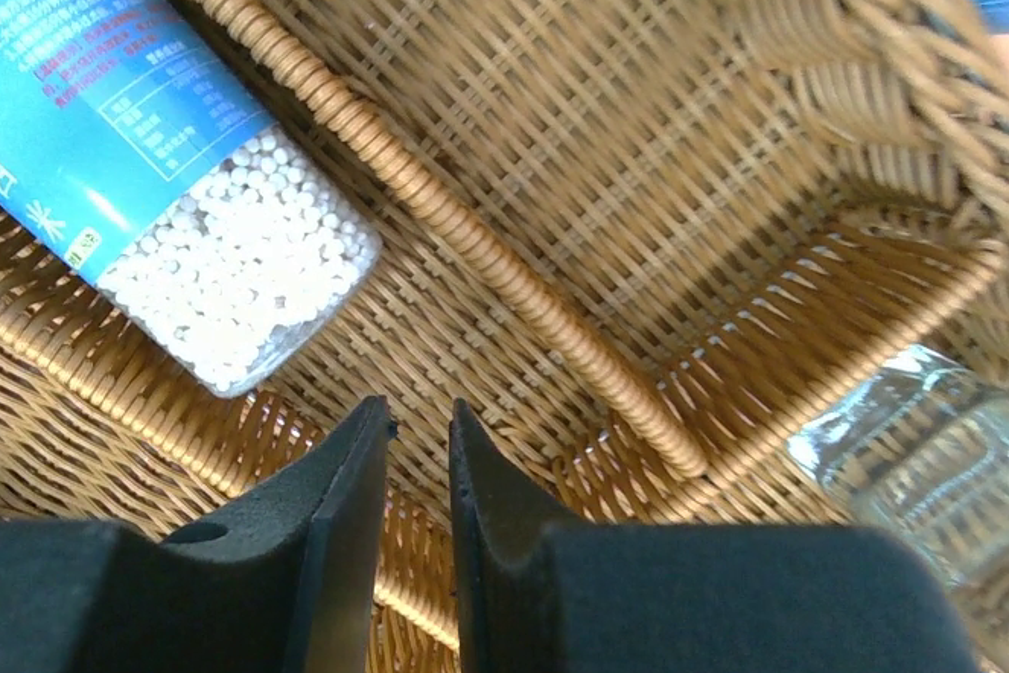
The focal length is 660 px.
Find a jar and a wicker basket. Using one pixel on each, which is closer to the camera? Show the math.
Jar: pixel (40, 63), depth ≈ 12.4 cm
Wicker basket: pixel (699, 171), depth ≈ 19.6 cm
Compare the depths: 12.4 < 19.6
Answer: jar
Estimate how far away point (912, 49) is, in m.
0.14
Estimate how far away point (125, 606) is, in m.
0.04
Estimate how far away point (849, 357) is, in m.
0.16
